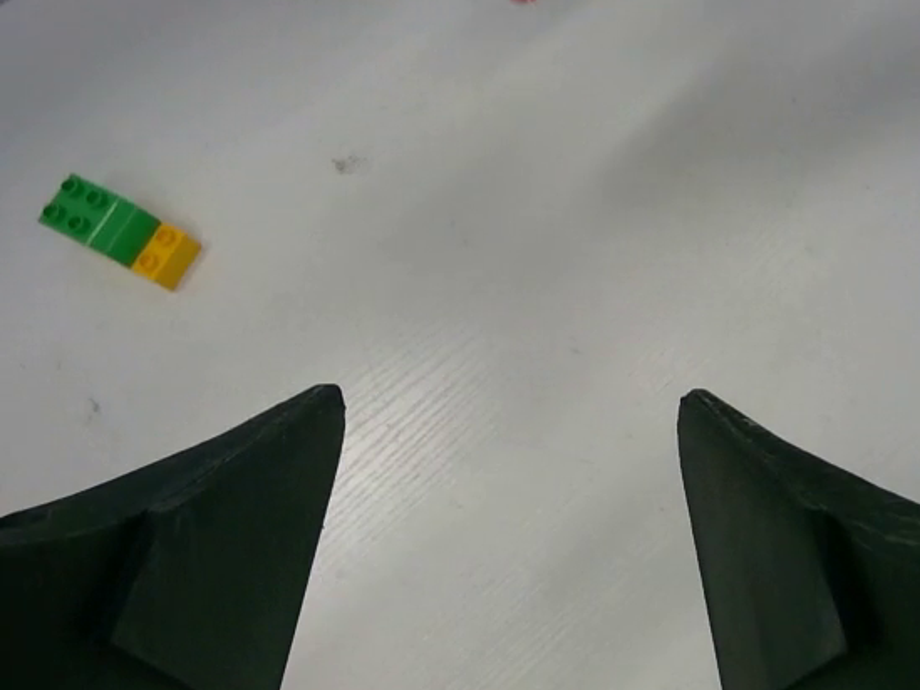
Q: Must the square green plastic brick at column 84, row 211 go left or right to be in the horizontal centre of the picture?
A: right
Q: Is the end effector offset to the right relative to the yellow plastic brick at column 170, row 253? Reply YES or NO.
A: YES
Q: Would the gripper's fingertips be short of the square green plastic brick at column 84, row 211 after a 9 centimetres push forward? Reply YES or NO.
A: YES
